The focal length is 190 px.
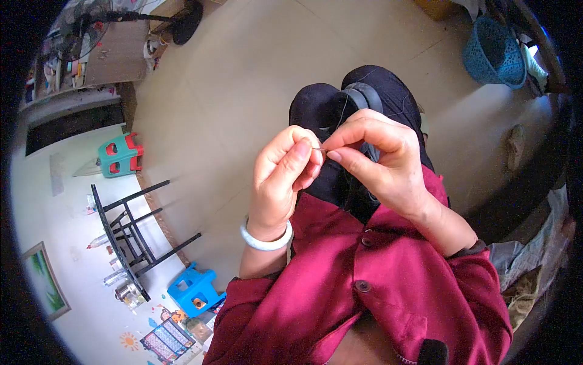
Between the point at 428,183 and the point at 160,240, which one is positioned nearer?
the point at 428,183

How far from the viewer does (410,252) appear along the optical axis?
19.1 centimetres

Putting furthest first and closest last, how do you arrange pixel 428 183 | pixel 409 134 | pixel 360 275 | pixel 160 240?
pixel 160 240 → pixel 428 183 → pixel 360 275 → pixel 409 134

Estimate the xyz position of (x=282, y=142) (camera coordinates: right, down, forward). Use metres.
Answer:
(-0.012, -0.029, 0.173)

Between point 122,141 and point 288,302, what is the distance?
2.13m

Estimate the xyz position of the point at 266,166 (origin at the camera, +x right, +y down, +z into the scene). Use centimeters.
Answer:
(-2.8, -0.7, 17.7)

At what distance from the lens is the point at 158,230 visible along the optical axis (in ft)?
5.28

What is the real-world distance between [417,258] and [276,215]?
0.18 metres

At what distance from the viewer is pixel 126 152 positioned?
133.6 centimetres

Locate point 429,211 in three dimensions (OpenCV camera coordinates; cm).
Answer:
(14.1, 4.0, 15.8)

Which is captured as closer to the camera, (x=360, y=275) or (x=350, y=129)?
(x=350, y=129)

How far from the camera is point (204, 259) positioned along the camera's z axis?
1529 millimetres

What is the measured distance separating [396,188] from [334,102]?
161 mm

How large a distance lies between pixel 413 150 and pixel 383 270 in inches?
5.82

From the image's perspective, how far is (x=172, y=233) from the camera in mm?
1625

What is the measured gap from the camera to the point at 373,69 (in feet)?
0.89

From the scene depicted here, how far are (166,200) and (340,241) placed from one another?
184.5cm

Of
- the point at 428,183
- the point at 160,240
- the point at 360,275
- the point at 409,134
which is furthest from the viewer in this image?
the point at 160,240

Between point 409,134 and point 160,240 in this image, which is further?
point 160,240

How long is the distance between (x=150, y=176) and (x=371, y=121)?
2.12 m

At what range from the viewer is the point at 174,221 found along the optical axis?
61.81 inches

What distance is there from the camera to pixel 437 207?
0.535 ft

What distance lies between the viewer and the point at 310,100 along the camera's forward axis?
288 mm
